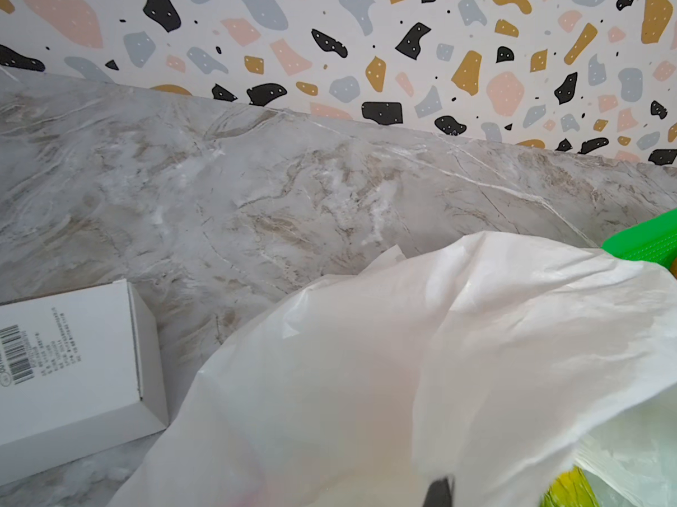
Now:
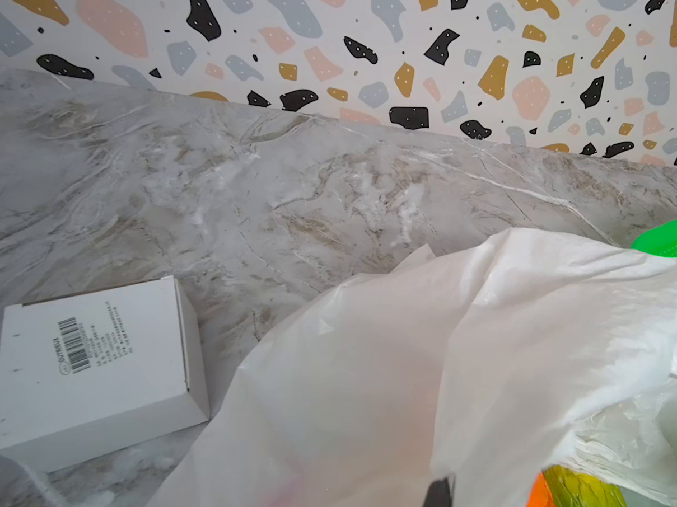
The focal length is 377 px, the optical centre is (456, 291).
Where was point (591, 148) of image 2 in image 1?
[567, 144]
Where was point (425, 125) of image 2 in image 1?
[399, 120]
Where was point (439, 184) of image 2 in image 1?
[412, 181]
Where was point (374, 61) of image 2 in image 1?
[344, 54]
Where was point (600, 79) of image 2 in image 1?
[573, 75]
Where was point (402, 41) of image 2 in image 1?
[372, 34]
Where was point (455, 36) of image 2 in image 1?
[426, 30]
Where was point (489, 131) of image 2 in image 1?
[464, 127]
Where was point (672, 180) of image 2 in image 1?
[646, 176]
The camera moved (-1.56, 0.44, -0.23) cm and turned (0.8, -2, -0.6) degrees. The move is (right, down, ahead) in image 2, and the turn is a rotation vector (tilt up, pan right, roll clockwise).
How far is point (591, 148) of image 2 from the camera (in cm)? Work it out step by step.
In image 1: (567, 144)
Lens distortion: small, but non-square pixels can throw off triangulation
Estimated depth: about 62.5 cm
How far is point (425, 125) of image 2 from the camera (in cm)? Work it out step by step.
In image 1: (399, 120)
Lens distortion: small, but non-square pixels can throw off triangulation
Estimated depth: about 55.3 cm
